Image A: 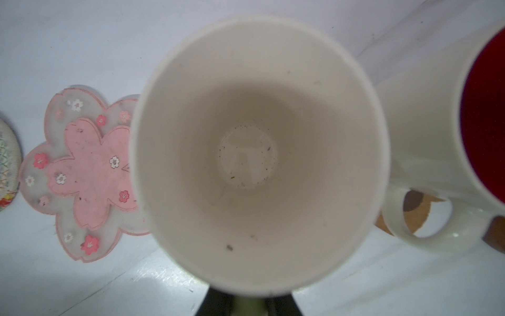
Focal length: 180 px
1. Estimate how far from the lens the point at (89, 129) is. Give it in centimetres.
The z-distance from the camera to the point at (89, 129) is 17.0 centimeters.
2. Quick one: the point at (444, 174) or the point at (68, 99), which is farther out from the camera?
Of the point at (68, 99) and the point at (444, 174), the one with the larger depth is the point at (68, 99).
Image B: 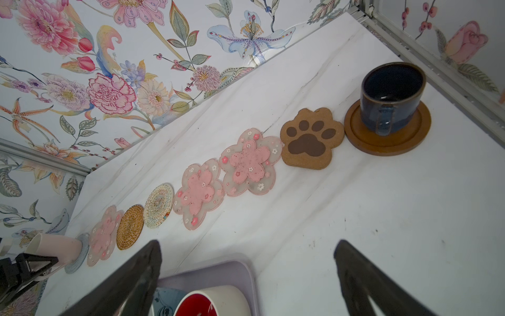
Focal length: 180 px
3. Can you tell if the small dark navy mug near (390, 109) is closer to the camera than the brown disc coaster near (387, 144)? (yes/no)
yes
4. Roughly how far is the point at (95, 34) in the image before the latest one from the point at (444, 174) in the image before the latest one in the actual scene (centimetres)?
The point at (444, 174) in the image before the latest one lies at a distance from the point at (95, 34) in the image before the latest one of about 27.7 centimeters.
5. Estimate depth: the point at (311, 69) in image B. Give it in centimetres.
Along the camera's viewing axis, the point at (311, 69) in image B is 41.1 centimeters out.
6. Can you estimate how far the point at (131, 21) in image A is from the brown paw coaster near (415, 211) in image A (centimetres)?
The direct distance between the brown paw coaster near (415, 211) in image A and the point at (131, 21) in image A works out to 30.2 centimeters.
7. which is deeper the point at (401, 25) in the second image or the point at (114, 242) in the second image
When the point at (401, 25) in the second image and the point at (114, 242) in the second image are compared by camera distance, the farther is the point at (114, 242) in the second image.
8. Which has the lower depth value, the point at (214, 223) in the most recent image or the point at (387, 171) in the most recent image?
Of the two, the point at (214, 223) in the most recent image and the point at (387, 171) in the most recent image, the one nearest the camera is the point at (387, 171) in the most recent image.
